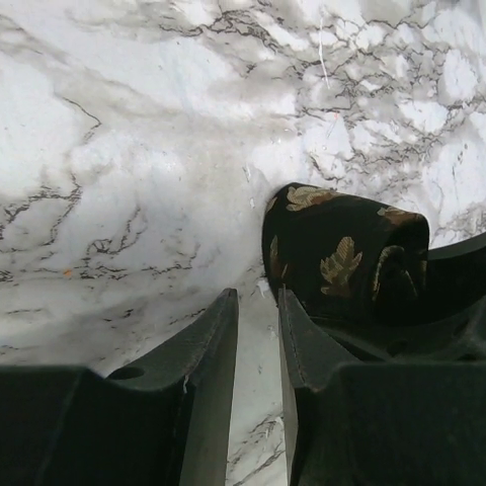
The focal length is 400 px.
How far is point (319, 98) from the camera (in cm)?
23.3
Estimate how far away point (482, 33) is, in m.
0.384
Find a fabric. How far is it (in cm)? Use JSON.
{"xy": [348, 253], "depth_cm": 17.3}
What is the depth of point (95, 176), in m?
0.151
